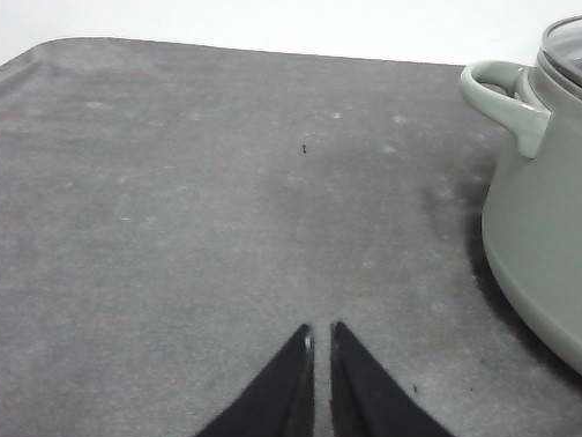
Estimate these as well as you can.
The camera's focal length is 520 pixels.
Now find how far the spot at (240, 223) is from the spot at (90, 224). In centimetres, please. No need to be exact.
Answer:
About 10cm
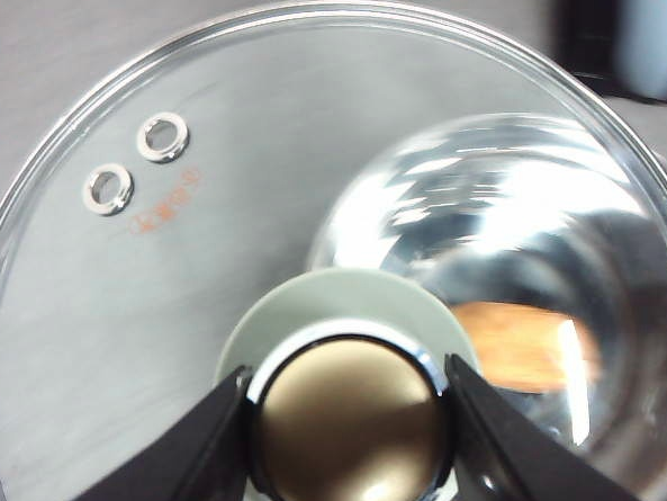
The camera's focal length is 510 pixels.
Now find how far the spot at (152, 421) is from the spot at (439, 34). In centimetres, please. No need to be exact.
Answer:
About 35cm
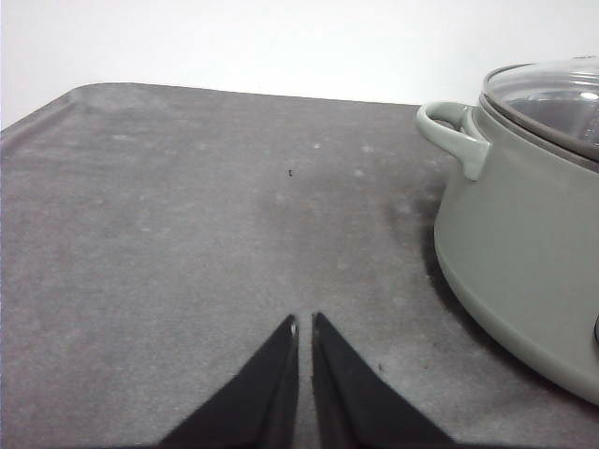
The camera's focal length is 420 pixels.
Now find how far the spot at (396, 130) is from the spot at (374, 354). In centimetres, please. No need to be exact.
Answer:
About 42cm
